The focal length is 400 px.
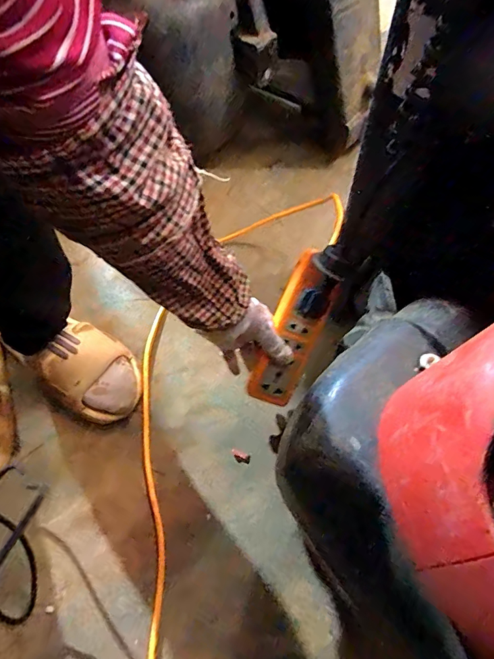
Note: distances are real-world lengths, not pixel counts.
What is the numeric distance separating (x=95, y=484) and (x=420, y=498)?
42.8 cm

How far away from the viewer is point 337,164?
0.789m

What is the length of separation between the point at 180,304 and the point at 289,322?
0.511 feet

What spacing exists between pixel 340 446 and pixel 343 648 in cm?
29.1

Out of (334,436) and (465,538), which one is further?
(334,436)

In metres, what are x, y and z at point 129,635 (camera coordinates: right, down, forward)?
(-0.122, 0.318, 0.421)

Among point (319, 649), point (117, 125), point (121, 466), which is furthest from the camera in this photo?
point (121, 466)

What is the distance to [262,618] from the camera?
42.6 cm

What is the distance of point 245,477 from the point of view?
50.0 cm

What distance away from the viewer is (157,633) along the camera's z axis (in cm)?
42.2

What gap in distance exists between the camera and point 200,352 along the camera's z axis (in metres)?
0.586

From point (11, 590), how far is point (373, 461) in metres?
0.434

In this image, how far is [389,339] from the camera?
300 mm

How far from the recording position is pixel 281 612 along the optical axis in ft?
1.403

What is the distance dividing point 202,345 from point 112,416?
0.511ft

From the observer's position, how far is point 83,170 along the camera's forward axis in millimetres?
226

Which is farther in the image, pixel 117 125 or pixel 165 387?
pixel 165 387

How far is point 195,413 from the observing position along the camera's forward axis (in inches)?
21.48

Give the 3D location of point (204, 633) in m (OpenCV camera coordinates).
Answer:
(-0.044, 0.317, 0.422)

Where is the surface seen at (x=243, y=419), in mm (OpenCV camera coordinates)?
(-5, 120, 540)

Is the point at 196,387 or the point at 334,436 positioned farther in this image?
the point at 196,387

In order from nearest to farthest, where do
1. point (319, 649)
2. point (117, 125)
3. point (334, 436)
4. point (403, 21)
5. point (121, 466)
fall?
point (117, 125) < point (334, 436) < point (403, 21) < point (319, 649) < point (121, 466)

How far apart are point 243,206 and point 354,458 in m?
0.625
